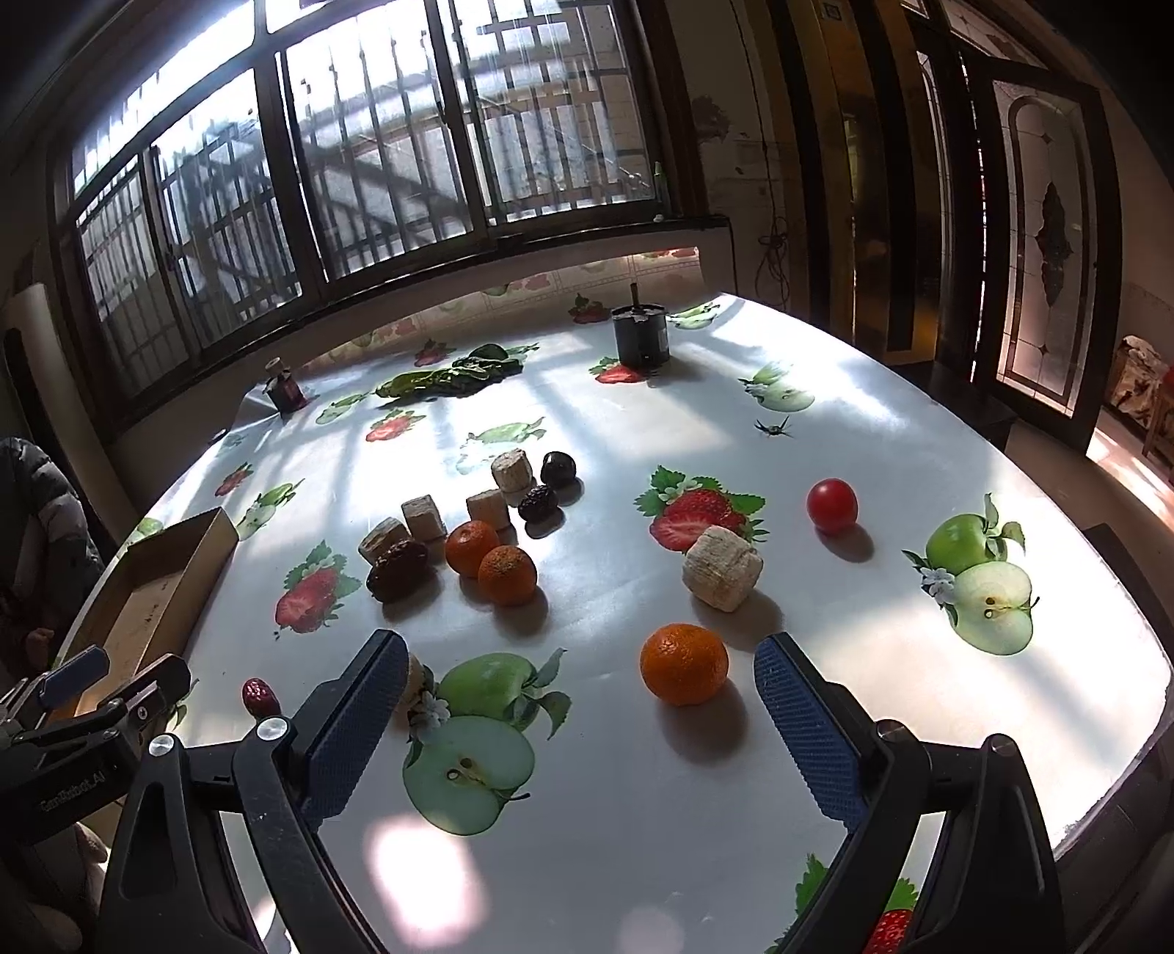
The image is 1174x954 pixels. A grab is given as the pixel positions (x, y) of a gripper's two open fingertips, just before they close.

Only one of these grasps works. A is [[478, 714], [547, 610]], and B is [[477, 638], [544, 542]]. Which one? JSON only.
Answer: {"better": "B", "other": "misses"}

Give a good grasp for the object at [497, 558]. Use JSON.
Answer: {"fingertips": [[467, 605], [555, 568]]}

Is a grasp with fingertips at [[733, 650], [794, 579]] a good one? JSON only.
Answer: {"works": false, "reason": "slips"}

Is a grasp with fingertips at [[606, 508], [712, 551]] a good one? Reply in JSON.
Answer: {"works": false, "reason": "finger_hits_object"}

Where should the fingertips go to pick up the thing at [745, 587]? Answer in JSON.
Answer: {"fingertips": [[677, 556], [774, 617]]}

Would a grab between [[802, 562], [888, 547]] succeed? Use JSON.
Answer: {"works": false, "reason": "misses"}

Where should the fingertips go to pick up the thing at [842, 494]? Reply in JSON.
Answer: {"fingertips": [[787, 510], [872, 530]]}

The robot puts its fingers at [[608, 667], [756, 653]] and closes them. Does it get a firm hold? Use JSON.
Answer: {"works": true}

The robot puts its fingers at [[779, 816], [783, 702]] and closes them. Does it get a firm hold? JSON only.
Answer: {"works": false, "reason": "misses"}

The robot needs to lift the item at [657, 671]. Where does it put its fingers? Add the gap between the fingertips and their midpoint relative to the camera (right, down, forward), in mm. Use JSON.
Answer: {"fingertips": [[617, 682], [751, 677]], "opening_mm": 56, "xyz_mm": [43, 72, 173]}

